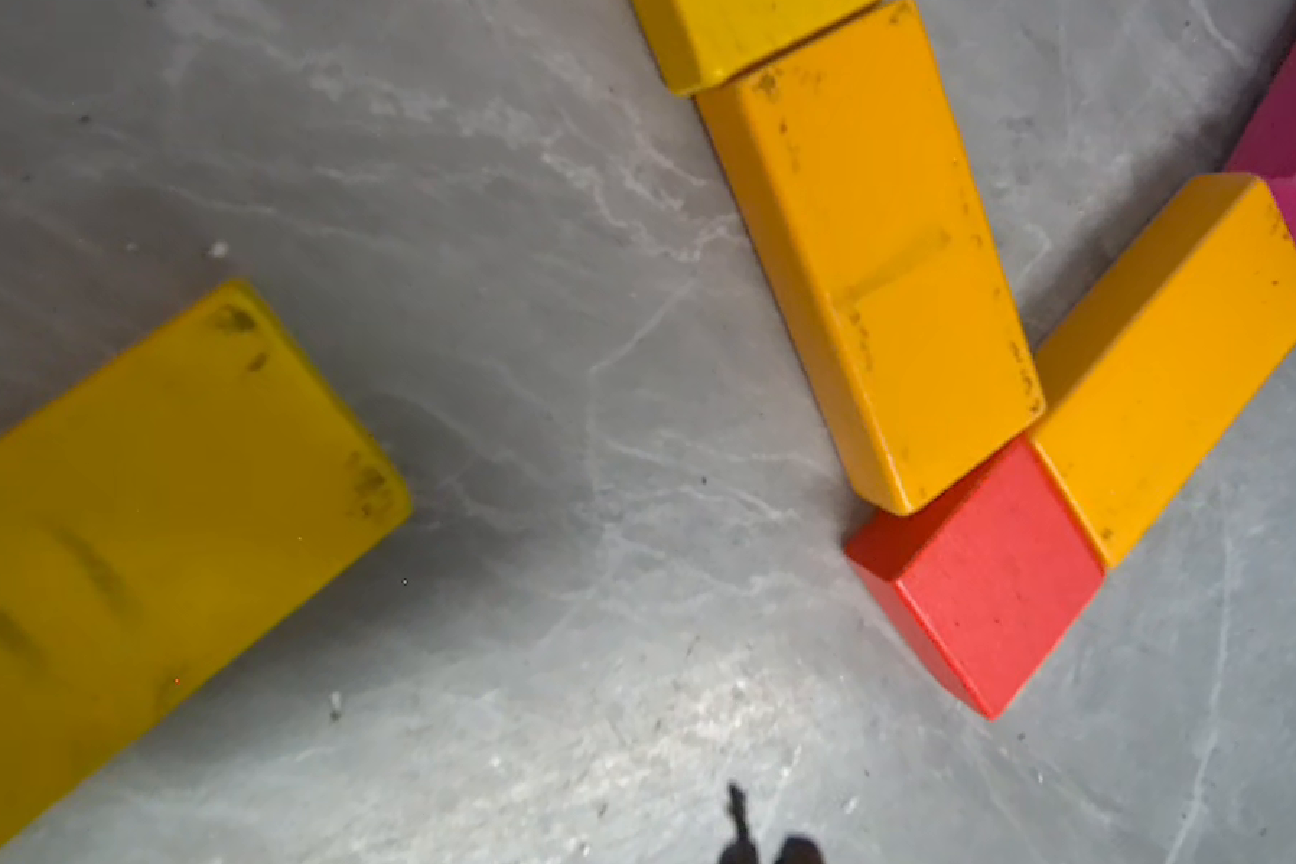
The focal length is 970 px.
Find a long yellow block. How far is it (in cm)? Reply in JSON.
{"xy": [830, 133], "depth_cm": 12.5}
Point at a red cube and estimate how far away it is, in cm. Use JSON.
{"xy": [984, 571], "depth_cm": 14.5}
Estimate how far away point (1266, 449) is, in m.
0.192
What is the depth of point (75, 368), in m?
0.104
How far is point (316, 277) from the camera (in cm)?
11.3
